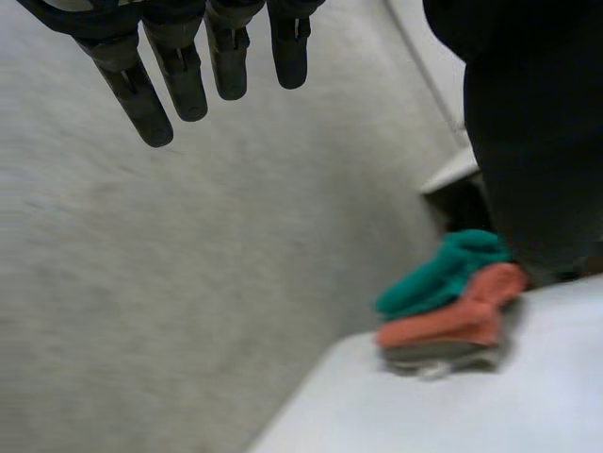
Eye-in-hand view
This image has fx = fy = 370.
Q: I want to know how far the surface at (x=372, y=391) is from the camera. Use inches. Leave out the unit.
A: 25.9
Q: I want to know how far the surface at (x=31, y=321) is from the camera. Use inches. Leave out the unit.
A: 21.2
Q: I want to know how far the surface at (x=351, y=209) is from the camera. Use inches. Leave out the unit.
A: 49.7
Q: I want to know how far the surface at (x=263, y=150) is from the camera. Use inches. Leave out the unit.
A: 41.3
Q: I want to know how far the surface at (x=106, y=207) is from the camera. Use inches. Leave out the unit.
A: 26.7
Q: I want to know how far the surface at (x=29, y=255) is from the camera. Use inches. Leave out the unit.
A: 22.3
